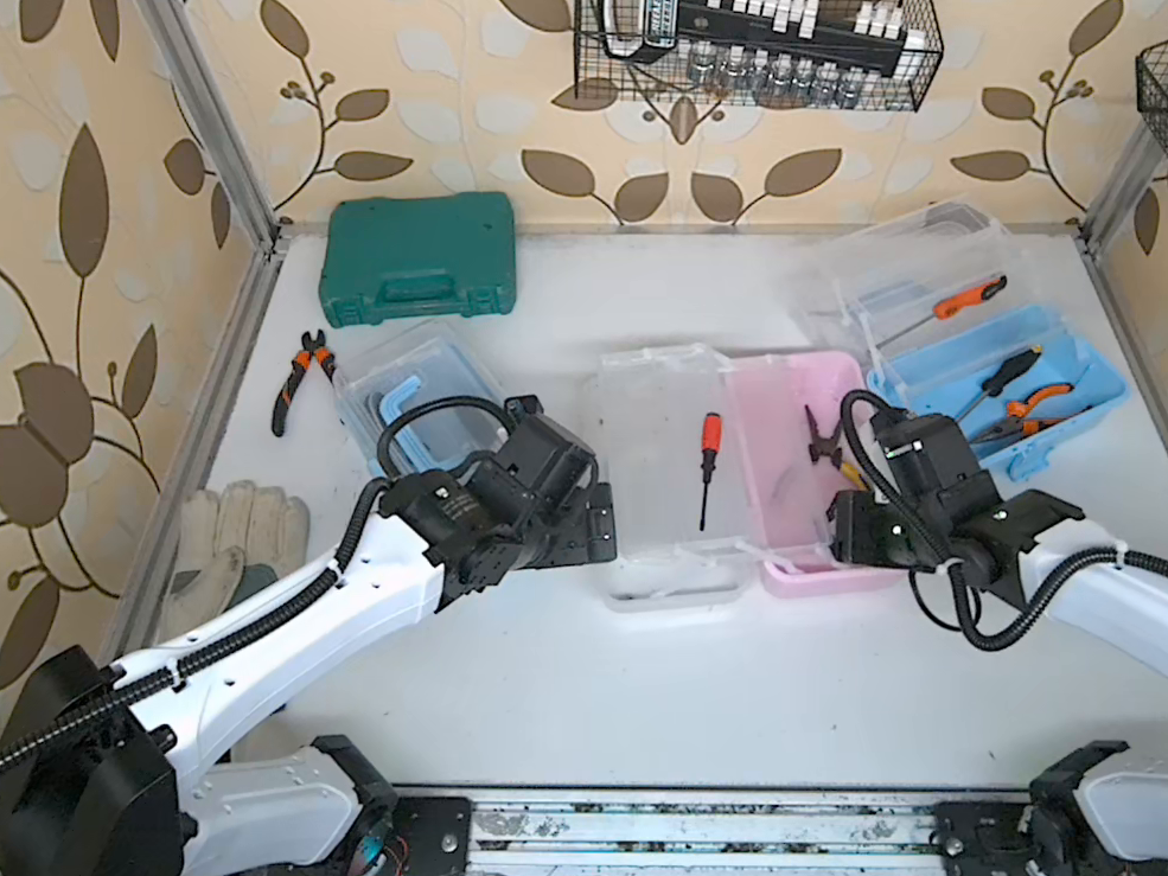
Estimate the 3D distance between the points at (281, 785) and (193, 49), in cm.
82.7
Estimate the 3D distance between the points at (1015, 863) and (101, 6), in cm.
119.2
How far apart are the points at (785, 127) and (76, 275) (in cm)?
82.1
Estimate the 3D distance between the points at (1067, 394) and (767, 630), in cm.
46.9
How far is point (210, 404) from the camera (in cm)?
110.9
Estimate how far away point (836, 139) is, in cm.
114.6
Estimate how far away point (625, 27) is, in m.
0.886
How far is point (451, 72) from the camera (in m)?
1.065
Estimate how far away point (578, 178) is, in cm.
120.0
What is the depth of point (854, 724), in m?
0.825
